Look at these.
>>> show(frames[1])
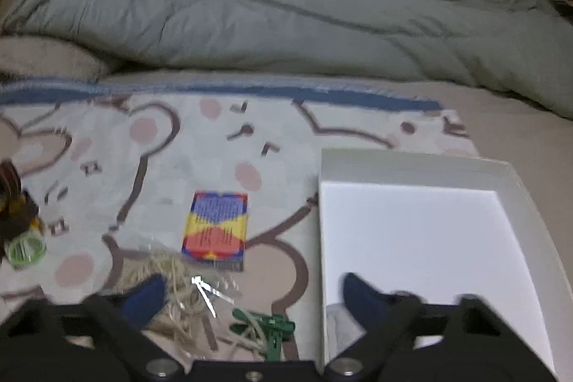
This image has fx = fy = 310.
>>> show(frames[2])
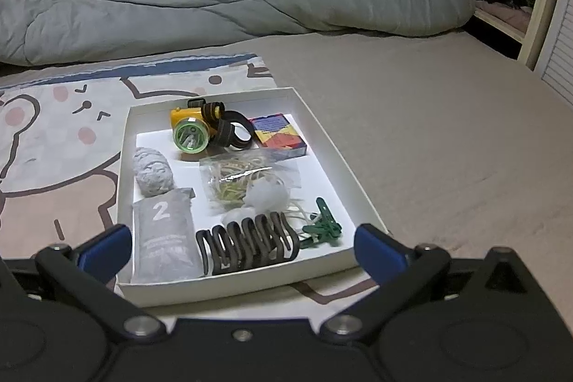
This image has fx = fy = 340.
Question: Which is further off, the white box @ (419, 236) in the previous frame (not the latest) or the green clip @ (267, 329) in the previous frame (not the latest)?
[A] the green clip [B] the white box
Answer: B

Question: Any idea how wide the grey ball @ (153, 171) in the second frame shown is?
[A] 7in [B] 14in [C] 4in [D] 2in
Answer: D

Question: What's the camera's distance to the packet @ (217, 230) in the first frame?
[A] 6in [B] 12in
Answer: B

